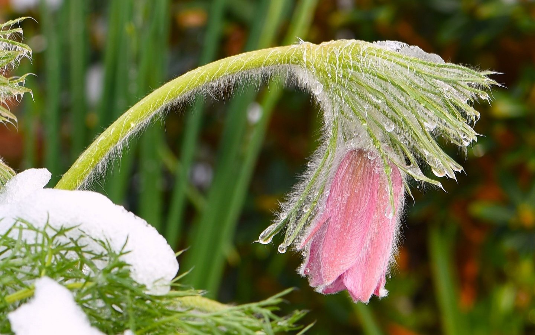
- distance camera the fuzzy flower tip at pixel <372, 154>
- 17.8 centimeters
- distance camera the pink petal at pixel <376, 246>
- 17.4 centimeters
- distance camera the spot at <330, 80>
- 17.2 centimeters
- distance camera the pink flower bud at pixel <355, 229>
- 17.5 centimeters
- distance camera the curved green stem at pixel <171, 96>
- 16.8 centimeters
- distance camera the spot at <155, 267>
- 14.8 centimeters
